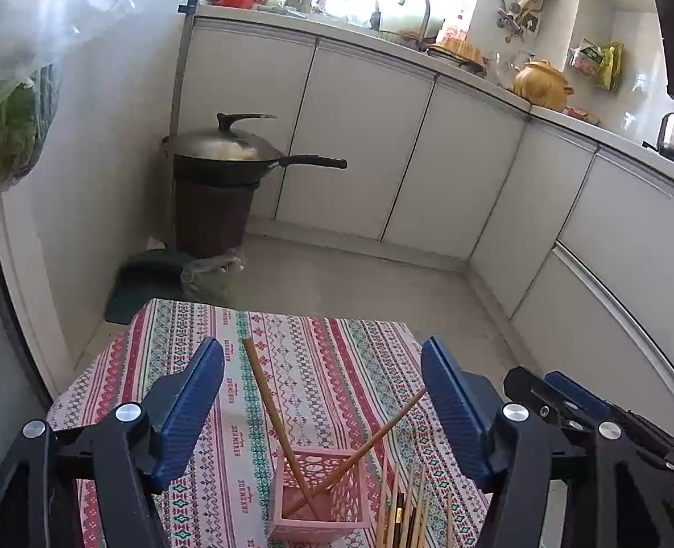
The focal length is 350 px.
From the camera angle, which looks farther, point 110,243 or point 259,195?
point 259,195

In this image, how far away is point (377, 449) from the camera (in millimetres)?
406

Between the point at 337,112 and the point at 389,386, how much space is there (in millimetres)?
864

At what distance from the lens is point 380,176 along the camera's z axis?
3.827 feet

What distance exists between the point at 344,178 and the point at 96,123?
0.813m

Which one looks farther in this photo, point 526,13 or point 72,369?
point 526,13

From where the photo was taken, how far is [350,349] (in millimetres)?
540

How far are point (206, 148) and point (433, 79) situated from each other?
0.747m

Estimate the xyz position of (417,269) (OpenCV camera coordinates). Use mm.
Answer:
(328, -17, 1400)

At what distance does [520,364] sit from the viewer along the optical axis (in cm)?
102.8

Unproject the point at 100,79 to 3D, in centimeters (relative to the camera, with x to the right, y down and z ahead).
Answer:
(-43.6, -35.4, 46.2)

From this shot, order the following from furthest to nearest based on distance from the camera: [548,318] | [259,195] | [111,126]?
[259,195], [548,318], [111,126]

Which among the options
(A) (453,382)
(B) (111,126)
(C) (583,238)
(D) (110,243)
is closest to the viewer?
(A) (453,382)

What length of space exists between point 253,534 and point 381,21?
5.331 feet

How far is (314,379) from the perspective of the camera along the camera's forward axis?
18.53 inches

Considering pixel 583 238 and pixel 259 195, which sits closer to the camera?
pixel 583 238

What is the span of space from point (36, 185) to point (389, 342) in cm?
62.8

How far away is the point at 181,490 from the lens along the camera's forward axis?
290mm

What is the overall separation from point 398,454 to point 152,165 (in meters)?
0.953

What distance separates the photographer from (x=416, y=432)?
0.432m

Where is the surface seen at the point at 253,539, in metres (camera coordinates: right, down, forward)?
(-0.080, 0.269, 0.271)

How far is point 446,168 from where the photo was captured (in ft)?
3.820

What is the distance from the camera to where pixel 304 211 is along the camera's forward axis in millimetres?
1221
